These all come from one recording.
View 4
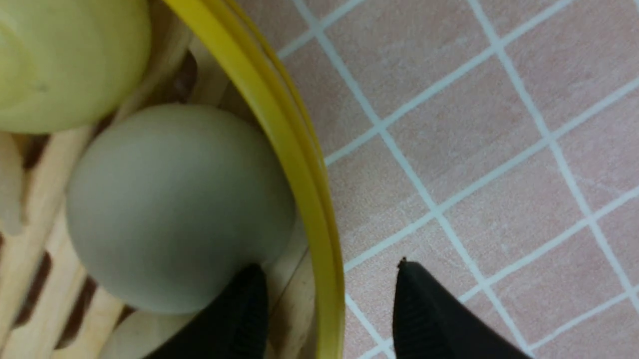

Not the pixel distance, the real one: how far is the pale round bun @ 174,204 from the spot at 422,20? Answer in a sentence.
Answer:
The segment joining the pale round bun @ 174,204 and the spot at 422,20 has a length of 9.1cm.
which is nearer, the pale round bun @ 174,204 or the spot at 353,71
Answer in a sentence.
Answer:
In the depth comparison of the pale round bun @ 174,204 and the spot at 353,71, the closer one is the pale round bun @ 174,204.
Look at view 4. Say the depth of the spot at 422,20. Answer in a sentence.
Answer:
The spot at 422,20 appears at a camera distance of 13.6cm.
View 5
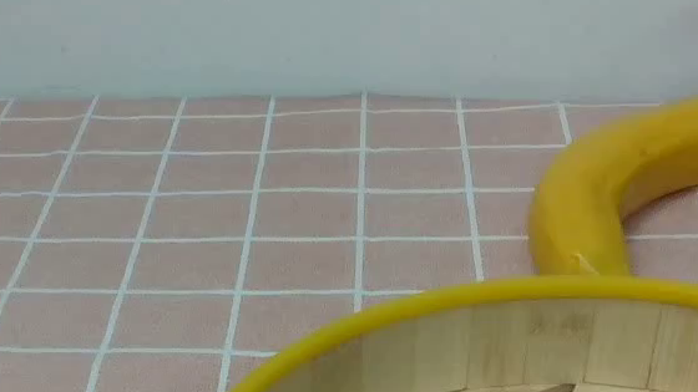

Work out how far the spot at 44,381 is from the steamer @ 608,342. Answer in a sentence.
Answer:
A string stretched from the spot at 44,381 to the steamer @ 608,342 would measure 17.8cm.
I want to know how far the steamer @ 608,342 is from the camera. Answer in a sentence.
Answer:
The steamer @ 608,342 lies at roughly 33.8cm from the camera.
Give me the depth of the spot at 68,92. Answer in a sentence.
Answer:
The range from the camera to the spot at 68,92 is 53.6cm.
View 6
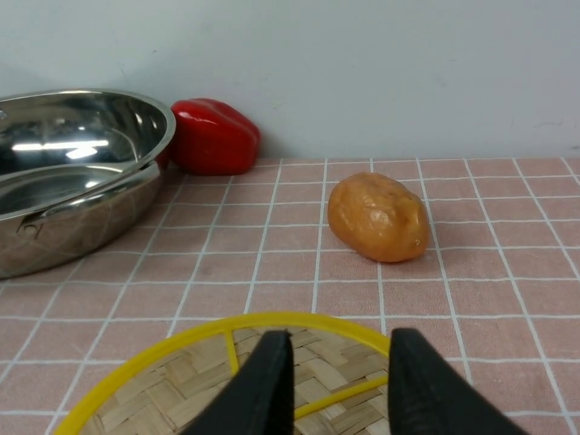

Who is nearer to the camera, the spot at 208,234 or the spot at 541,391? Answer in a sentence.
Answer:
Of the spot at 208,234 and the spot at 541,391, nearest the camera position is the spot at 541,391.
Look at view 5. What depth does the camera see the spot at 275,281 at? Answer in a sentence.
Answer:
Measured from the camera, the spot at 275,281 is 41.0cm away.
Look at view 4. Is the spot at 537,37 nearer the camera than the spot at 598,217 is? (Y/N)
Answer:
Y
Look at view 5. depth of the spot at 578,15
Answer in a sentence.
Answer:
The distance from the camera to the spot at 578,15 is 51.2cm.
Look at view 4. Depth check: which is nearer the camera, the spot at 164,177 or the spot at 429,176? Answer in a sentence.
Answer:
Between the spot at 429,176 and the spot at 164,177, the nearer to the camera turns out to be the spot at 164,177.
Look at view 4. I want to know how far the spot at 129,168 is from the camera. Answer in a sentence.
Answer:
The distance between the lens and the spot at 129,168 is 9.5cm.
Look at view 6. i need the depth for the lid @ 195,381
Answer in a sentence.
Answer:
From the lens, the lid @ 195,381 is about 28.6cm away.
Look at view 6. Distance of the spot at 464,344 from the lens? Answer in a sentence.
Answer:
The estimated depth of the spot at 464,344 from the camera is 32.5cm.
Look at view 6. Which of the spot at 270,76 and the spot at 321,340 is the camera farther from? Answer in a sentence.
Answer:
Comparing the spot at 270,76 with the spot at 321,340, the object at greater depth is the spot at 270,76.
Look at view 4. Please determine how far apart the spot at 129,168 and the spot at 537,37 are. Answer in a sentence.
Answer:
The direct distance between the spot at 129,168 and the spot at 537,37 works out to 12.4cm.
